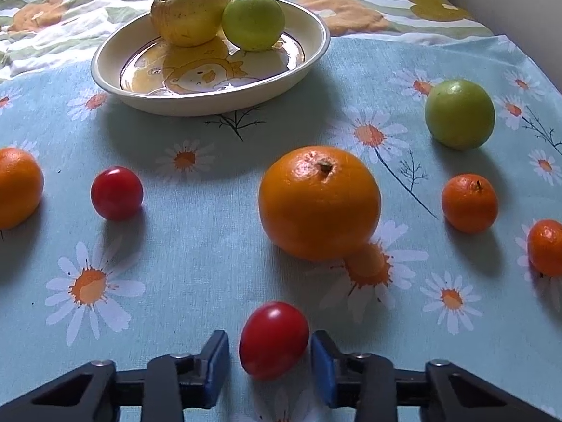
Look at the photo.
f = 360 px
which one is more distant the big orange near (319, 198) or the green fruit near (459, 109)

the green fruit

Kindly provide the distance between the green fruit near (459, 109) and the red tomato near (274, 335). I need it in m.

0.191 m

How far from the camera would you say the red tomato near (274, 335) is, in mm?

128 mm

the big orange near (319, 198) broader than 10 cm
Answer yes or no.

no

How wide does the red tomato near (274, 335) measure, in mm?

31 mm

